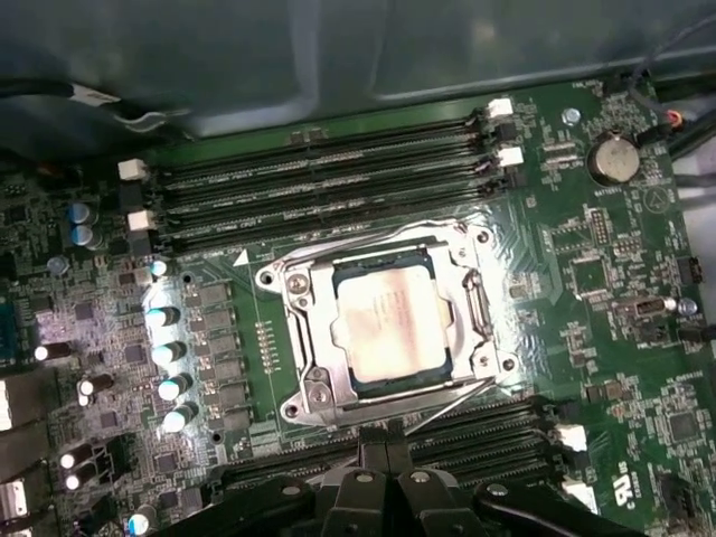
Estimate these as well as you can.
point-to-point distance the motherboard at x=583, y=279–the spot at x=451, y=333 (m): 0.067
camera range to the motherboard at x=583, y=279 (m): 0.196
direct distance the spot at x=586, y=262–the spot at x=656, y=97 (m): 0.085
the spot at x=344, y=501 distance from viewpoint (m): 0.096
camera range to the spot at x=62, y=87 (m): 0.134
